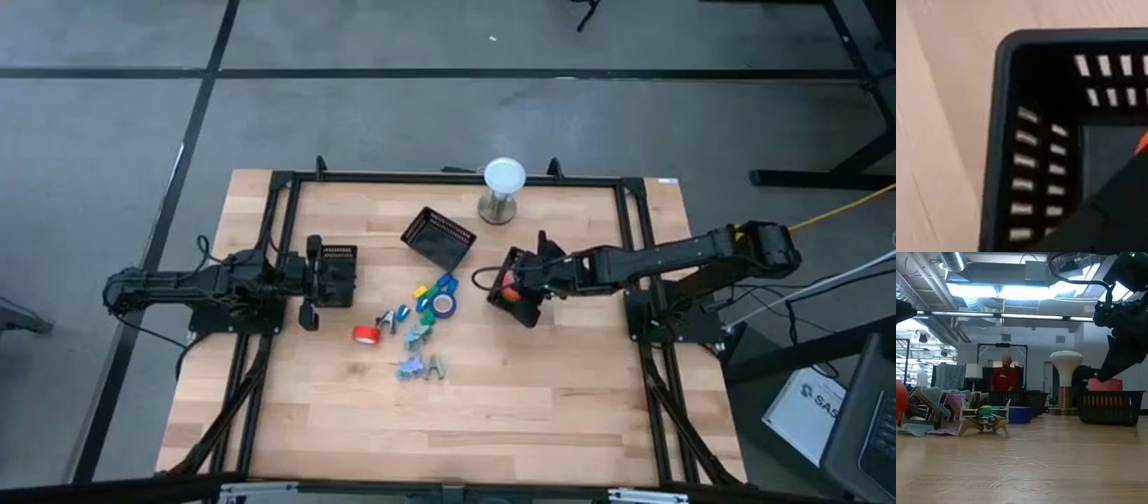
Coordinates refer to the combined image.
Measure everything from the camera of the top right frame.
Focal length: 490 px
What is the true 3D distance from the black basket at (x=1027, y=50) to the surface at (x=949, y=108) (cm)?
~6.8 cm

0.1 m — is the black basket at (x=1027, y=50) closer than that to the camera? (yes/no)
no

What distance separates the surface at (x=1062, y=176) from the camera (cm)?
~17.5 cm

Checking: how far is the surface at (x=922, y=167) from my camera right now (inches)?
~7.9 in

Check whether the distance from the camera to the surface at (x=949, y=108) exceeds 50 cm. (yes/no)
no

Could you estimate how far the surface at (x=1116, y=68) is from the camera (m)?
~0.149 m

